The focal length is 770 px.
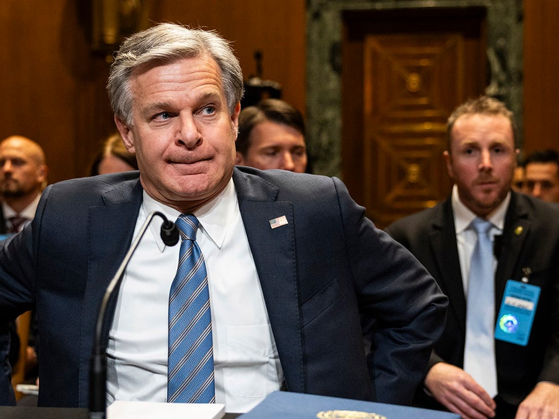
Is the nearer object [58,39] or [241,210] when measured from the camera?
[241,210]

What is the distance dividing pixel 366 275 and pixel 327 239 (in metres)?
0.14

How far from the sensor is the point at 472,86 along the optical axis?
23.9 feet

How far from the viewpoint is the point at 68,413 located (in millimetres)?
1415

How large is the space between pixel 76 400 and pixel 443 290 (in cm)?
146

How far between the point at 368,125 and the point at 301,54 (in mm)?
929

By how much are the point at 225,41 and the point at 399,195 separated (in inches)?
215

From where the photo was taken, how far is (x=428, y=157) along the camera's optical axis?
7.35 meters

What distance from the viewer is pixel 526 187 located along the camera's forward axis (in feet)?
19.0

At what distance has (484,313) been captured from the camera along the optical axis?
283 cm

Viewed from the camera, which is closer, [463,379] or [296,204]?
[296,204]

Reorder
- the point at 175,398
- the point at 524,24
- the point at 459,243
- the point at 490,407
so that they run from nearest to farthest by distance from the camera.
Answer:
the point at 175,398 → the point at 490,407 → the point at 459,243 → the point at 524,24

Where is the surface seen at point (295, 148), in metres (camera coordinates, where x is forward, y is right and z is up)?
(3.33, 0.07, 0.26)

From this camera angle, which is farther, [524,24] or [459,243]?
[524,24]

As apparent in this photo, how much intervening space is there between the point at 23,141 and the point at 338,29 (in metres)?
3.13

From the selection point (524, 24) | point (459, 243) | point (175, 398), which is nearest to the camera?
point (175, 398)

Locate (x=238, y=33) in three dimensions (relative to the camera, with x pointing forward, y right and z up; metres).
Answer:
(7.41, -0.39, 1.69)

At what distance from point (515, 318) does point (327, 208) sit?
112 centimetres

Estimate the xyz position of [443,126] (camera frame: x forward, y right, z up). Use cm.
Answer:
(729, 155, 79)

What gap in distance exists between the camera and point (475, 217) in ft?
9.68

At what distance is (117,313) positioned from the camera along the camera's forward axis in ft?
6.33

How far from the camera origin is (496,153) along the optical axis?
2.99 metres

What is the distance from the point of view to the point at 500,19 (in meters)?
7.02
